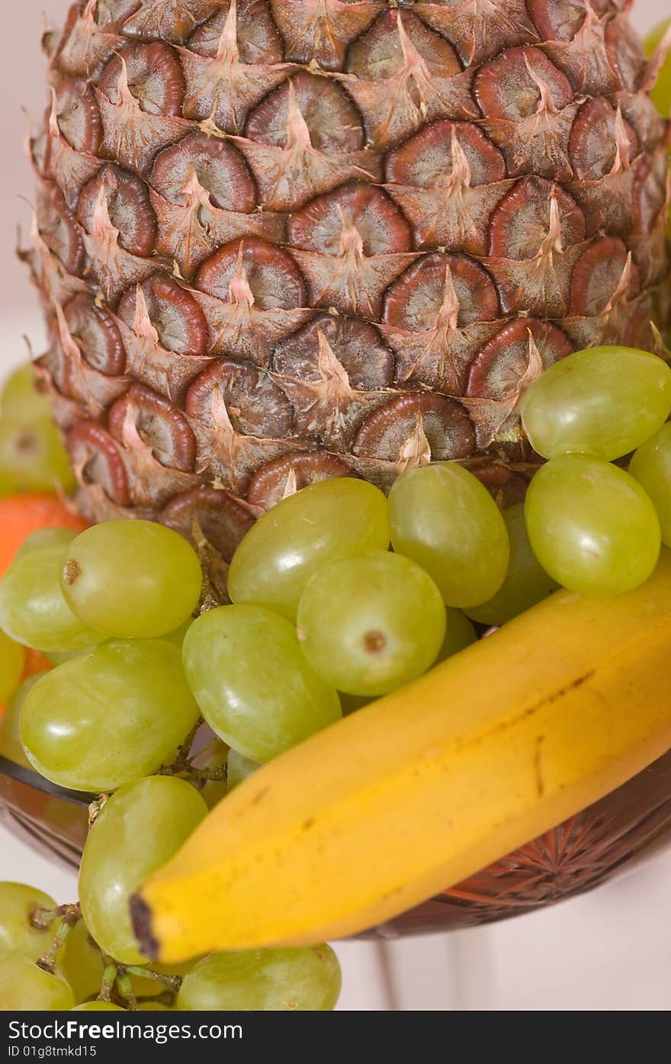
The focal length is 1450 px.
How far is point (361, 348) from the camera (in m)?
0.251
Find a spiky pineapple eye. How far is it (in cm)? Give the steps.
Position in the image: (348, 217)
Endpoints: (290, 223), (407, 223)
Span in the image = 407 - 290 = 117 px
True span ≈ 2.0 cm
Depth = focal length * true span / span in the image = 1450 * 2.0 / 117 = 24.8 cm
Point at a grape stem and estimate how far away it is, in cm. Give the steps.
Position in the image: (61, 933)
Endpoints: (45, 970), (62, 905)
Span in the image = sqrt((62 - 45)^2 + (970 - 905)^2) = 67 px
True span ≈ 1.1 cm
Depth = focal length * true span / span in the image = 1450 * 1.1 / 67 = 23.8 cm
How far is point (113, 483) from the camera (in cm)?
28.6
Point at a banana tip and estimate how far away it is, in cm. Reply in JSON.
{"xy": [143, 927], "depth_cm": 19.4}
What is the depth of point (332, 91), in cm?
24.0
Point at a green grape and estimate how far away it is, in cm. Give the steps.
Position in the image: (132, 854)
Endpoints: (96, 940), (168, 776)
Span in the image = sqrt((168 - 96)^2 + (940 - 776)^2) = 179 px
True span ≈ 2.8 cm
Depth = focal length * true span / span in the image = 1450 * 2.8 / 179 = 22.7 cm
